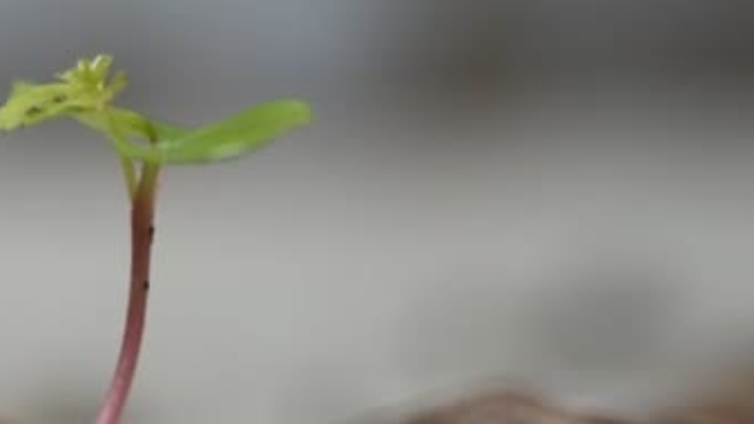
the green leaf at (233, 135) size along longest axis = 1.5 centimetres
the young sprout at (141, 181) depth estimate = 24.4 centimetres
